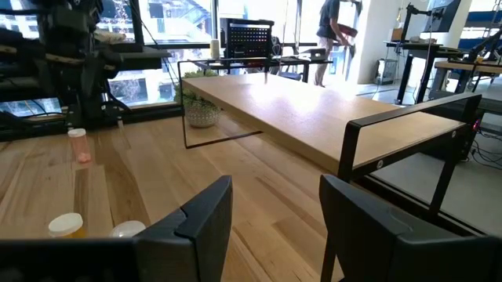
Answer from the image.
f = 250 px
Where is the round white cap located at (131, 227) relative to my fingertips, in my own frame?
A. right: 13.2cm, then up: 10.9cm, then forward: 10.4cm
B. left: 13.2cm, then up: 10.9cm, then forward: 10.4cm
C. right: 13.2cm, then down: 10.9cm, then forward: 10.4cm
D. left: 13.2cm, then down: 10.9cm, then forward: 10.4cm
D. left: 13.2cm, then down: 10.9cm, then forward: 10.4cm
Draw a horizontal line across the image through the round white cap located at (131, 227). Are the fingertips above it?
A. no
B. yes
B. yes
